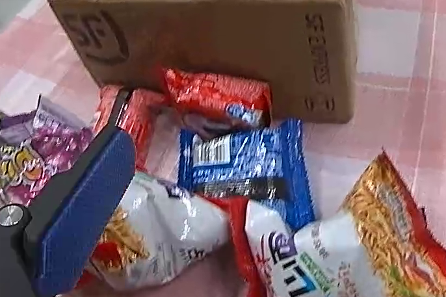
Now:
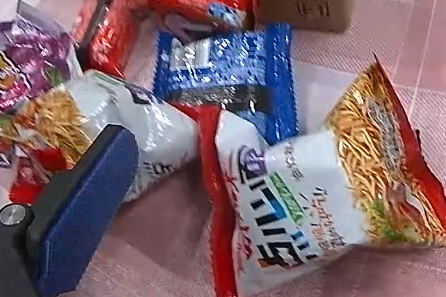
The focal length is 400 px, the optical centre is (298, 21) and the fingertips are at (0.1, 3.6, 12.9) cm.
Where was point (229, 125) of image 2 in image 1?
[255, 214]
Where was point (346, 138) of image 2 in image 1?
[364, 220]
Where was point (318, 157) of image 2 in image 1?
[341, 237]
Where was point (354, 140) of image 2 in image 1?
[370, 221]
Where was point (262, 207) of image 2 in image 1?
[294, 282]
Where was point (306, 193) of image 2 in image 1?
[333, 267]
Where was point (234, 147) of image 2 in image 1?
[265, 234]
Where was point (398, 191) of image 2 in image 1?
[409, 259]
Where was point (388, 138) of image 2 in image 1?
[397, 216]
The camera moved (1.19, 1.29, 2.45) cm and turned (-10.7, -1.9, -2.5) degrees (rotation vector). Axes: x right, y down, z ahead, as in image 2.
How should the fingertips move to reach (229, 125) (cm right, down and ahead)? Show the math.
Match in image 1: (255, 214)
Lens distortion: significant, but it mostly cancels in the depth
With the camera's turn undone = (255, 214) rotated by (10.7, 1.9, 2.5) degrees = (265, 127)
Shift in x = 265 - 229 = 36 px
Pixels from centre = 265 - 298 = -33 px
Depth = (focal length * move right - pixels from centre * move ahead) / shift = (400 * 1.19 - (-33) * 2.45) / 36 = (476 - (-80.85)) / 36 = 556.85 / 36 = 15.5 cm
Right of the camera ~ -2.8 cm
Down from the camera ~ 4.2 cm
Offset = (right, down, depth) - fingertips = (-2.8, 4.2, 15.5) - (0.1, 3.6, 12.9) = (-2.9, 0.6, 2.6) cm
Is that point where the fingertips would close? no
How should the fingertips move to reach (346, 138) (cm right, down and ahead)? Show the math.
Match in image 1: (364, 220)
Lens distortion: too large to triangulate
Depth by eye ~ 13.3 cm
Right of the camera ~ 1.7 cm
Down from the camera ~ 4.0 cm
Offset = (right, down, depth) - fingertips = (1.7, 4.0, 13.3) - (0.1, 3.6, 12.9) = (1.6, 0.4, 0.4) cm
Is that point where the fingertips would close? yes
